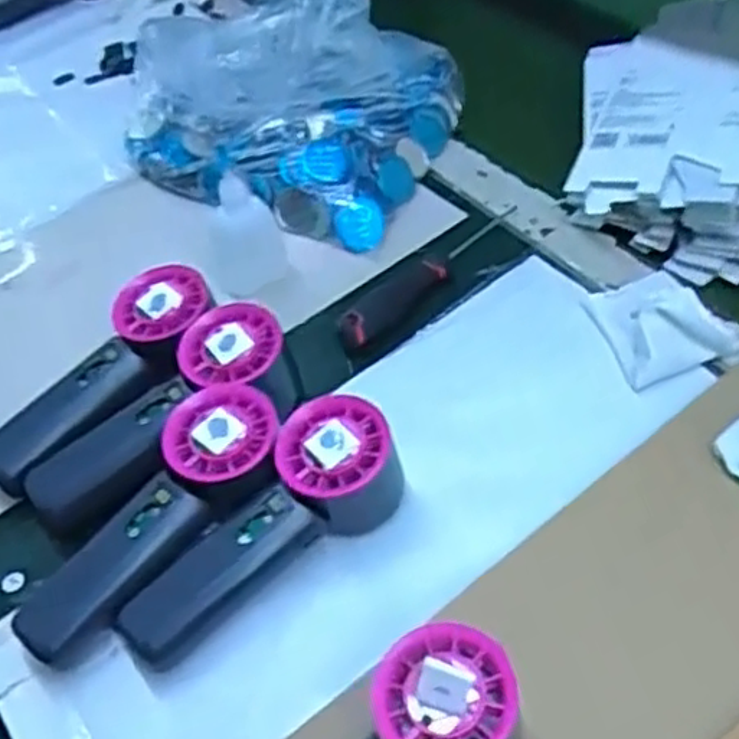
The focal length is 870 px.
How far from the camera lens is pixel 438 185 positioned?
0.630 m

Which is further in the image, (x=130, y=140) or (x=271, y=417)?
(x=130, y=140)

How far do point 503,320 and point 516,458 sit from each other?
0.105 metres

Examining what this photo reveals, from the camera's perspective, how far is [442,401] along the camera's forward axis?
0.500 m

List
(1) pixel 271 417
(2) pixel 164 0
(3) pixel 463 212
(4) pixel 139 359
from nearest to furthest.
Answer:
1. (1) pixel 271 417
2. (4) pixel 139 359
3. (3) pixel 463 212
4. (2) pixel 164 0

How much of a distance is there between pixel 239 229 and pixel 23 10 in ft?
1.535

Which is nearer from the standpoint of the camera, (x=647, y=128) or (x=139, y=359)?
(x=139, y=359)

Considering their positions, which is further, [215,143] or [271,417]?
[215,143]

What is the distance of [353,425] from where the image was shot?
0.433 meters

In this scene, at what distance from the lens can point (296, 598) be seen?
0.433 metres

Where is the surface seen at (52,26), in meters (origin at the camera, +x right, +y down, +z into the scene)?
(-0.309, -0.334, 0.869)

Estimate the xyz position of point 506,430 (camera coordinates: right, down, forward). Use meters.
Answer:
(0.076, 0.034, 0.482)

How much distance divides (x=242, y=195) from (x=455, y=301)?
148mm

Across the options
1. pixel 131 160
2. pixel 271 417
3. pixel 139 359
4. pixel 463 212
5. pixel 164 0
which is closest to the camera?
pixel 271 417

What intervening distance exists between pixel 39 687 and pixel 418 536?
0.642ft

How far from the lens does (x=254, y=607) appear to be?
43.1cm

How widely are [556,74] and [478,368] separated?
0.458 metres

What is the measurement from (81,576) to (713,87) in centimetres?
50.5

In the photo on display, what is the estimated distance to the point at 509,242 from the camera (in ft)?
1.922

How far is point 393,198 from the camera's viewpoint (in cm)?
61.8

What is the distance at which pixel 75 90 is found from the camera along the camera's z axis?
780 millimetres

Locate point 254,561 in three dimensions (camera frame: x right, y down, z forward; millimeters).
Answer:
(-55, 91, 418)

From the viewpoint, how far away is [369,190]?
608mm
